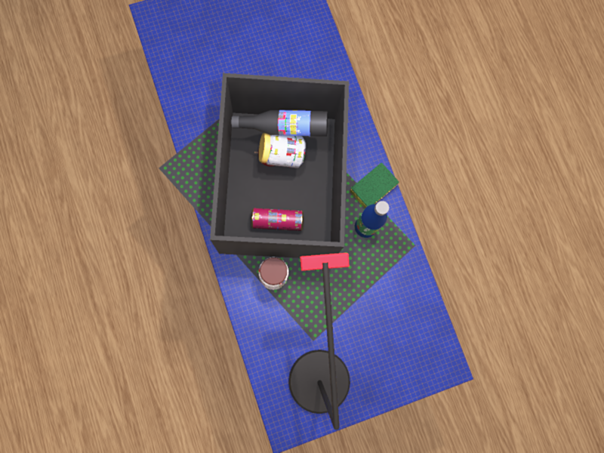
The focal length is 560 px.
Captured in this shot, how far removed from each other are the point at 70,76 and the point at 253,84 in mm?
1218

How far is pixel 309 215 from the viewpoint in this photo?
1491mm

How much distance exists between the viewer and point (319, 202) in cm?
149.9

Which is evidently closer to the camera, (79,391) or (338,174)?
(338,174)

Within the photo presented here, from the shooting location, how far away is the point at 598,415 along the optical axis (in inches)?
82.30

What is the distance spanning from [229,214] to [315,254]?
26.2 centimetres

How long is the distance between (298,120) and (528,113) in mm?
1373

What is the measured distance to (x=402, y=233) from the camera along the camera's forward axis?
1498 millimetres

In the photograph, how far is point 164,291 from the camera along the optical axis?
2092 mm

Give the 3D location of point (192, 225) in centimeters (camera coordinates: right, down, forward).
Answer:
(-42.0, -0.4, 214.5)

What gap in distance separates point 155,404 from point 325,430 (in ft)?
2.835

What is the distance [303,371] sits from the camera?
4.593ft

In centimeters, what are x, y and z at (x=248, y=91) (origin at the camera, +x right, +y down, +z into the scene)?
(-13.3, -33.6, 139.6)

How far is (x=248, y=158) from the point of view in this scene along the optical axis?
151.2 cm

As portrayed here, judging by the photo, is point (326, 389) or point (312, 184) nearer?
point (326, 389)

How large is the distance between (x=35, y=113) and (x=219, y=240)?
4.475ft

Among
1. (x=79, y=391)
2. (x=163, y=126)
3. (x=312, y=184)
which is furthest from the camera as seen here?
(x=163, y=126)

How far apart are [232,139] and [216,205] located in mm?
321

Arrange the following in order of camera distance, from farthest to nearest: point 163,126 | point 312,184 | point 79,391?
1. point 163,126
2. point 79,391
3. point 312,184

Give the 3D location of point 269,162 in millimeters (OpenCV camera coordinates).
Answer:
(-82, -158, 1391)

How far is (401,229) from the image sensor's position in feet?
4.927

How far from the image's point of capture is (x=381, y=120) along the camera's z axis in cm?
226.8
